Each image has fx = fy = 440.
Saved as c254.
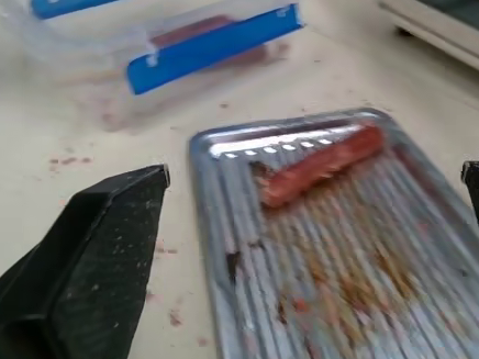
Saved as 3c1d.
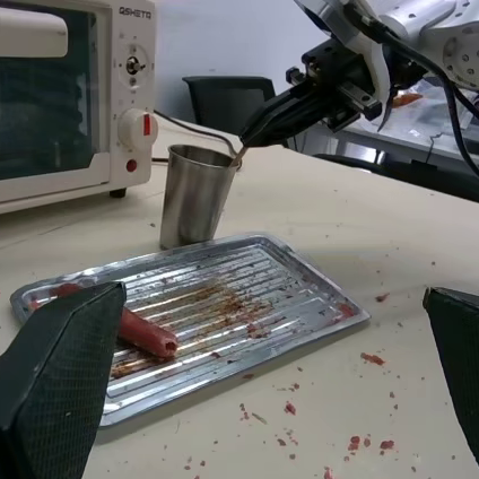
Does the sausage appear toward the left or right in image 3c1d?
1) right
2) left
2)
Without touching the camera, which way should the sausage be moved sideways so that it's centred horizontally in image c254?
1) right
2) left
2)
